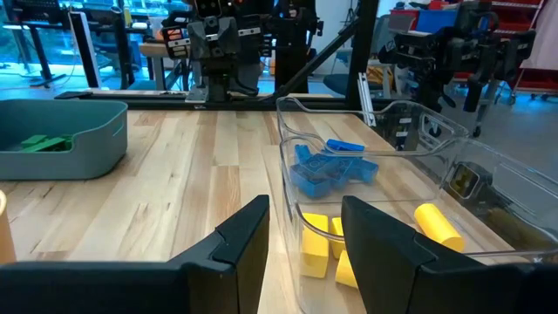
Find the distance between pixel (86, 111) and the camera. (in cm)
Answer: 42.0 centimetres
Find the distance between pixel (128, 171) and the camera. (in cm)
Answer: 36.6 centimetres
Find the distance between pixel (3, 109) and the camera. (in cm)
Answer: 40.5 centimetres
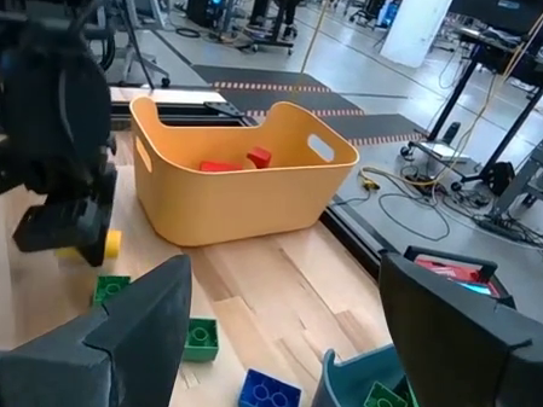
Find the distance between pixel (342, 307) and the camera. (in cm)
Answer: 45.1 centimetres
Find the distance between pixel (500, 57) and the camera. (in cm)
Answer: 267.0 centimetres
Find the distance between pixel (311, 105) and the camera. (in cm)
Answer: 372.0 centimetres
